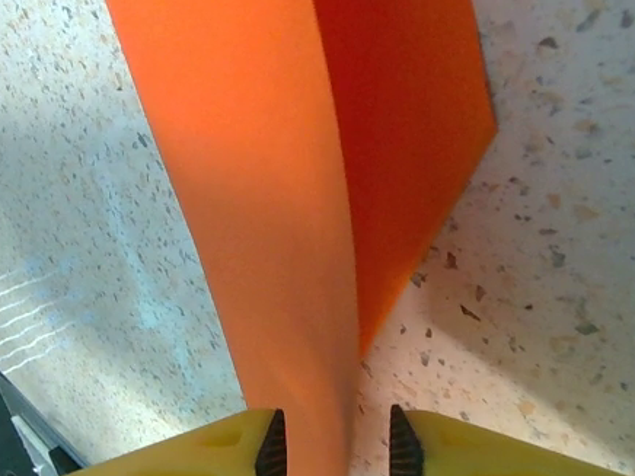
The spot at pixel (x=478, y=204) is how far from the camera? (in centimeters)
9.1 centimeters.

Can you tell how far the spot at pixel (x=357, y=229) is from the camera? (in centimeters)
10.4 centimeters.

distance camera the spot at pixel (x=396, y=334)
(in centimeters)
11.8 centimeters.

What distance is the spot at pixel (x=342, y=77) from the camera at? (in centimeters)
8.8 centimeters.

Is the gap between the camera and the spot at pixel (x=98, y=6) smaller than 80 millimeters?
No.

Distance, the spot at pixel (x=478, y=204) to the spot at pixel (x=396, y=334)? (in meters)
0.038 meters.

